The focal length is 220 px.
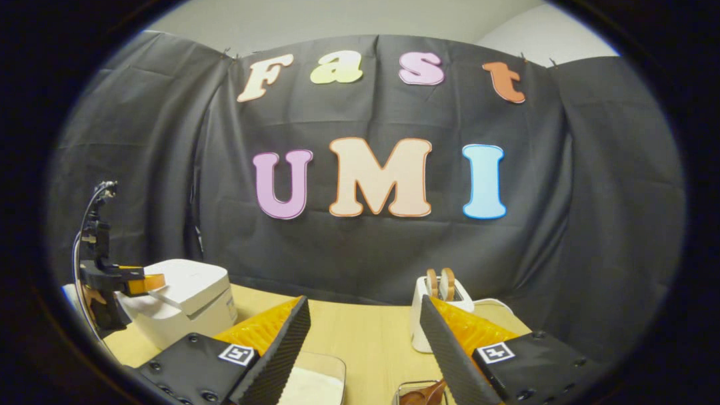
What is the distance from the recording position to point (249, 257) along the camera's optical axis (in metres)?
0.763

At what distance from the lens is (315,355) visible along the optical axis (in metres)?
0.376

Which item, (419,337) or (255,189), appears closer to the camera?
(419,337)

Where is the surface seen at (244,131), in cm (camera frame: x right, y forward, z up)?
(-48.0, 75.4, 34.1)

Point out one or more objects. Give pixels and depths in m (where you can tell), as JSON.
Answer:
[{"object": "white toaster", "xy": [419, 319]}, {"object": "wire chopstick holder", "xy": [421, 401]}, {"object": "cooker", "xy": [184, 303]}, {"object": "wooden table", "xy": [368, 335], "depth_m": 0.471}]

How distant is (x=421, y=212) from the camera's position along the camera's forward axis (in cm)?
71.8

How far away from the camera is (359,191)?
0.762 metres

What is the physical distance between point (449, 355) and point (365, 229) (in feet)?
2.228

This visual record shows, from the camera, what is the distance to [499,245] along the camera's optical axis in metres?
0.627

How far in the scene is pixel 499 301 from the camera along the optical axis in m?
0.557

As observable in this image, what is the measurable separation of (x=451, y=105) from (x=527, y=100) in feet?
1.419

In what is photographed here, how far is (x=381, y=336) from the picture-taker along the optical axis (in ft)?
1.529

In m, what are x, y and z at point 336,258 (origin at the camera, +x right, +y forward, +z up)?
(-0.089, 0.767, -0.234)

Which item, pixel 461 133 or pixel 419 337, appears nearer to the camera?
pixel 419 337

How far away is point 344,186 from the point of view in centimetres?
76.2

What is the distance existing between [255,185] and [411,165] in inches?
23.36

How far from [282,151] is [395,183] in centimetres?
45.0
